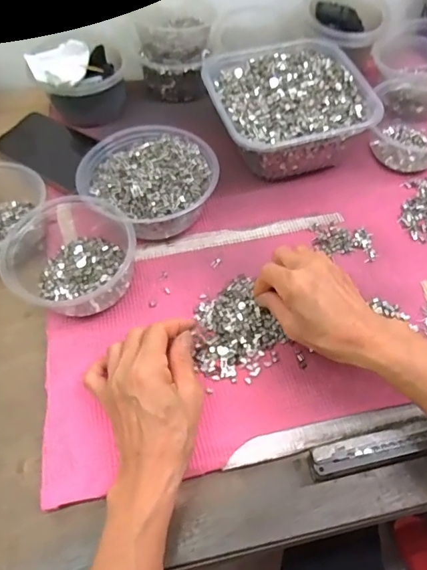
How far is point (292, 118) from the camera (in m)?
0.53
